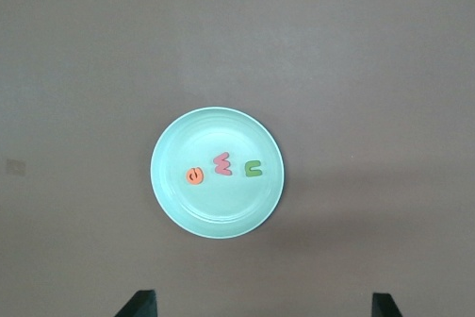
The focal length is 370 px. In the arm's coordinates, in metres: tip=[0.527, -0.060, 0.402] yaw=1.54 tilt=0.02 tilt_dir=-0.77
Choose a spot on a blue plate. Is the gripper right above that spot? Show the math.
Blue plate: pixel (217, 161)
Where the gripper would land: (286, 173)
Gap right in the picture ~ -0.105 m
Gap up in the picture ~ 0.017 m
Picture right, in the arm's axes = (cos(yaw), sin(yaw)) = (cos(1.54), sin(1.54)) = (0.031, 1.000)
Picture up, in the arm's axes = (-sin(yaw), cos(yaw)) = (-1.000, 0.031)
Move = gap right * picture right + gap up * picture up = -0.105 * (0.031, 1.000) + 0.017 * (-1.000, 0.031) = (-0.020, -0.104) m
Target = tip + move = (0.527, -0.060) + (-0.020, -0.104) = (0.507, -0.164) m
Distance to move = sqrt((-0.020)**2 + (-0.104)**2) = 0.106 m
Lined up (within 0.02 m)? 0.106 >= 0.02, so no
